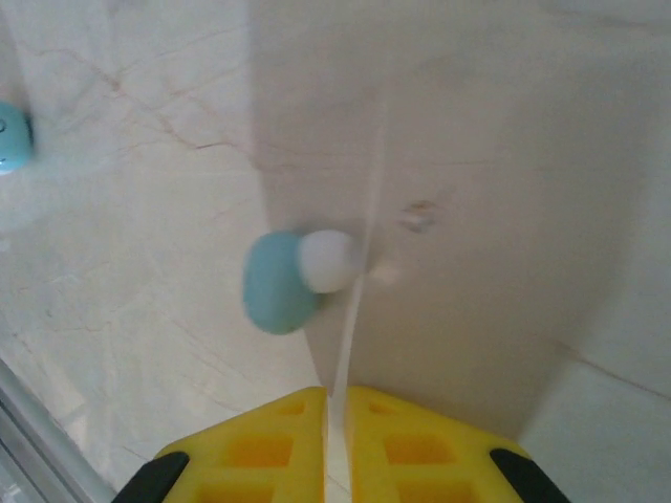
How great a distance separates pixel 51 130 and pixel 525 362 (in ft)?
0.477

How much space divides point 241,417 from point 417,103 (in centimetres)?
6.4

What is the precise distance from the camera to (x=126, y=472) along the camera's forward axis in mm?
154

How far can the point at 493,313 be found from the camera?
7.2cm

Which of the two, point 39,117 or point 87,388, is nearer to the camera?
point 39,117

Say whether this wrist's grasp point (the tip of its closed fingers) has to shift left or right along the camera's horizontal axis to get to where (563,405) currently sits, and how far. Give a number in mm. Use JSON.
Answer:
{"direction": "right", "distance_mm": 38}

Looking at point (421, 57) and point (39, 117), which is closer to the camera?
point (421, 57)

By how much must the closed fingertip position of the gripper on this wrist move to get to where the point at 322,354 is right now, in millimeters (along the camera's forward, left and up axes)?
(0, 3, 12)

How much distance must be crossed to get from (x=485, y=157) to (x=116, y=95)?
96mm

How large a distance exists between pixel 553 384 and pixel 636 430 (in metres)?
0.013

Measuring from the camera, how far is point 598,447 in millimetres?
68

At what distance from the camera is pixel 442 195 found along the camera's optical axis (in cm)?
7.2

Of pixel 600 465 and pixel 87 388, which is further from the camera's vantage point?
pixel 87 388

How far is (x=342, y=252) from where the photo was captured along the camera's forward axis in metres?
0.083

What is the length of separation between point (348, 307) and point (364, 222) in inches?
0.74

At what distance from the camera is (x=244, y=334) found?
104 millimetres

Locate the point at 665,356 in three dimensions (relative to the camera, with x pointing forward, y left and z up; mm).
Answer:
(61, -50, -15)

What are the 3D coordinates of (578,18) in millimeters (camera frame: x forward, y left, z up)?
(57, -35, 33)

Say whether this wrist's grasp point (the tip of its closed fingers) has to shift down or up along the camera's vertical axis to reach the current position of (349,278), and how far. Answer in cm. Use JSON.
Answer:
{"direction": "up", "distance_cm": 3.0}

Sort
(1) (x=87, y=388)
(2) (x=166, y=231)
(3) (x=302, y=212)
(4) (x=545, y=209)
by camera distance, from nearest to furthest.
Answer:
(4) (x=545, y=209) → (3) (x=302, y=212) → (2) (x=166, y=231) → (1) (x=87, y=388)

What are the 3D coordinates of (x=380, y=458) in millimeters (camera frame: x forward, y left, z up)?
(62, -8, -31)

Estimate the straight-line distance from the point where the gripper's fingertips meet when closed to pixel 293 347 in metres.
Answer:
0.017

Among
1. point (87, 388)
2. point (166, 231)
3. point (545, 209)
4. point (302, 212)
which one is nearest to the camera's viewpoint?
point (545, 209)

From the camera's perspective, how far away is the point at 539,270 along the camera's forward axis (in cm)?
6.7

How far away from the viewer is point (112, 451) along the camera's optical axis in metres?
0.155

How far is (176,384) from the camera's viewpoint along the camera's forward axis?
124 mm

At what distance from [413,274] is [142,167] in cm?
7.8
